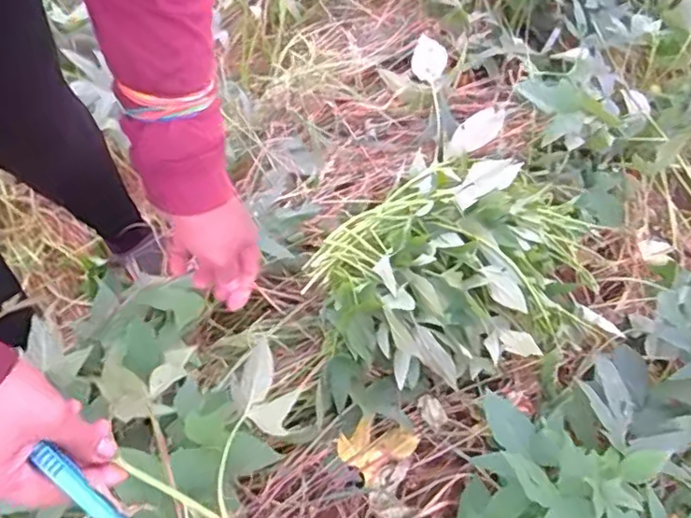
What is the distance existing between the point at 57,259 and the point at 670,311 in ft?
3.174

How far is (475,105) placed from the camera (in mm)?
1052

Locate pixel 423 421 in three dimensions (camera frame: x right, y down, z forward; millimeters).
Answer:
(98, 204, 752)

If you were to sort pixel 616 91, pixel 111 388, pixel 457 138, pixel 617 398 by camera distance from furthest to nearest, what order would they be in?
pixel 616 91 > pixel 457 138 > pixel 617 398 > pixel 111 388

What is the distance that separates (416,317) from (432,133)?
1.057ft

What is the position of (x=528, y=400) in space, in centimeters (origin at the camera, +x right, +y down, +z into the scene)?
(24.2, 18.7, 79.1)

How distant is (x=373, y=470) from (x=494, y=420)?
0.519 ft

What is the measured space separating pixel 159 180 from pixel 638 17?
108.2 cm

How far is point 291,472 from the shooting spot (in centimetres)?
73.0

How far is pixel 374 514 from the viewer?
0.703m

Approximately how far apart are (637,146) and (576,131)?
20.7cm

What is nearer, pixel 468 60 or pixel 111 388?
pixel 111 388

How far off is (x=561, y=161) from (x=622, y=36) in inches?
16.09

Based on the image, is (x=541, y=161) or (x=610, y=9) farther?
(x=610, y=9)

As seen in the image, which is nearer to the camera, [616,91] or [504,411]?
[504,411]

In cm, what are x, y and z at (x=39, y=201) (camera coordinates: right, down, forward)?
(-54.3, -10.3, 106.3)

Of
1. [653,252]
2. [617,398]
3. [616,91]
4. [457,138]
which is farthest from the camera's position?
[616,91]

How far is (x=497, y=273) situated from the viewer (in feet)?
2.458

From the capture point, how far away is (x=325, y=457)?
2.420 ft

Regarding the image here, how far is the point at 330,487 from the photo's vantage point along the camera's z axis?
0.724m

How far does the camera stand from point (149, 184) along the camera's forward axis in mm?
440

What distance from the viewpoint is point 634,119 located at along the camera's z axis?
42.05 inches

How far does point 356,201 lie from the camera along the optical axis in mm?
874
